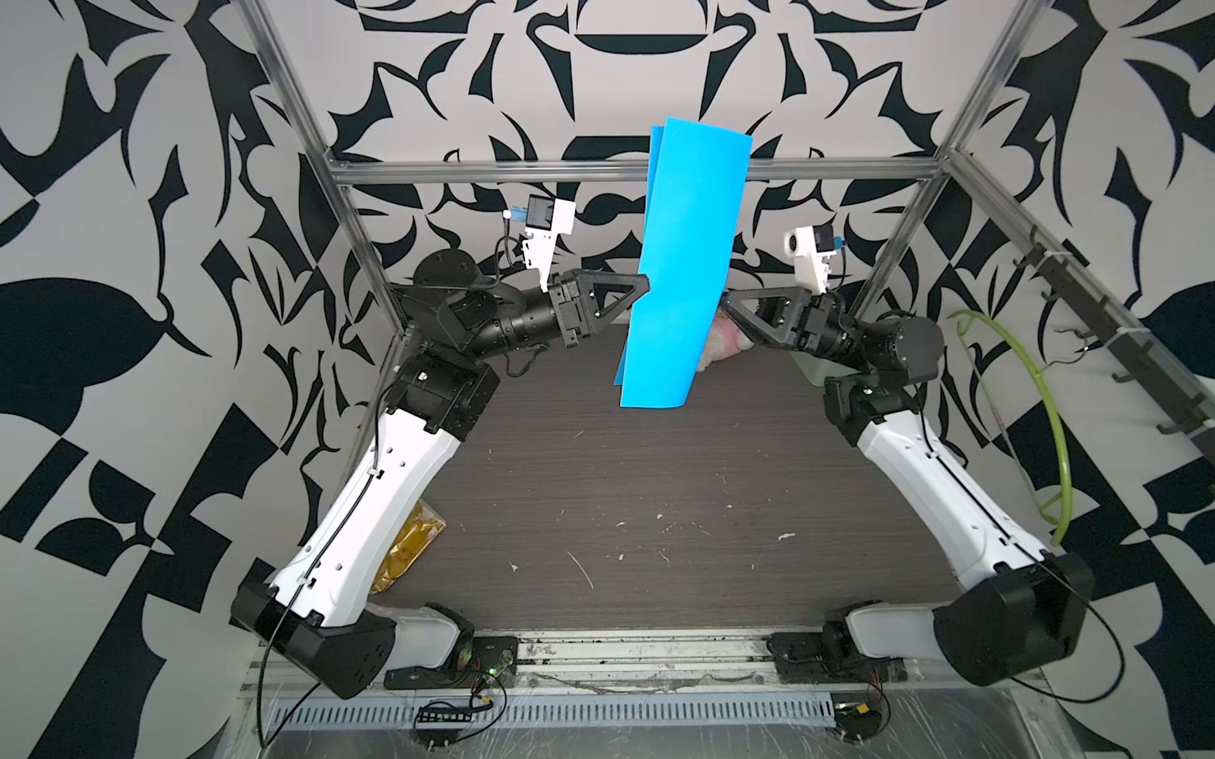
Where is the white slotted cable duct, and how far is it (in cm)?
(300, 718), 70.7 cm
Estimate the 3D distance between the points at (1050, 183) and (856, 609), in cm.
69.8
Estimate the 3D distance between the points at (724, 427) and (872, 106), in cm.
66.2
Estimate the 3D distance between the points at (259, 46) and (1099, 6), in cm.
123.7
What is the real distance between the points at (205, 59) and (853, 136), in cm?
105.0
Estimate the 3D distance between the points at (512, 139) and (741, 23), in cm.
43.5
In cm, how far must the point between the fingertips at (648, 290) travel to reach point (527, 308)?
12.9
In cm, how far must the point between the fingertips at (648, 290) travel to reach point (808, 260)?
18.8
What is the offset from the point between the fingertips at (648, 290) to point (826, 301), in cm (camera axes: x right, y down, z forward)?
18.9, 1.2, 0.0
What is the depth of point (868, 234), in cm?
107.4
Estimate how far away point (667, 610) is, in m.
0.810
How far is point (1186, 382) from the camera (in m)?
0.546
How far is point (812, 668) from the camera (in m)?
0.743
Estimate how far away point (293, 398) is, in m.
0.866
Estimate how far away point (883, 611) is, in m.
0.604
